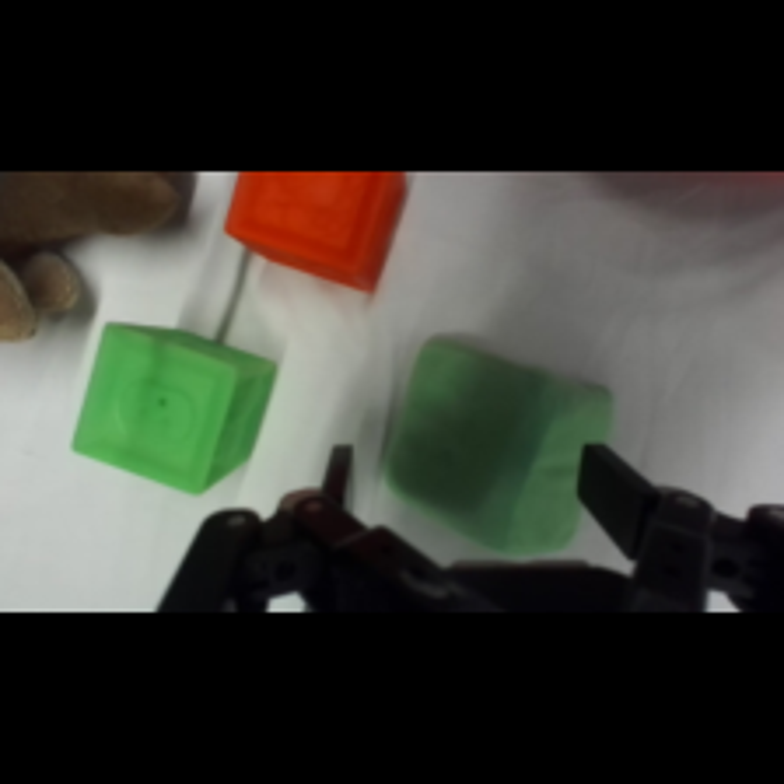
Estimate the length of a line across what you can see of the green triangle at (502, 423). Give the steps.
Real span ≈ 7.6 cm
Edge pixels: (464, 533), (523, 364)
Span in pixels = √((523 - 464)² + (533 - 364)²) = 179 px
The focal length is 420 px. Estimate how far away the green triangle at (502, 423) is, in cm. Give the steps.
Depth = focal length × real span / span in pixels = 420 × 7.6 / 179 = 17.8 cm
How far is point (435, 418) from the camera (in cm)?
18.8
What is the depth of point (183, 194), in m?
0.21
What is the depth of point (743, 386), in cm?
21.0
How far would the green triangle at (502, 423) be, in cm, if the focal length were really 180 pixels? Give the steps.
Depth = focal length × real span / span in pixels = 180 × 7.6 / 179 = 7.6 cm
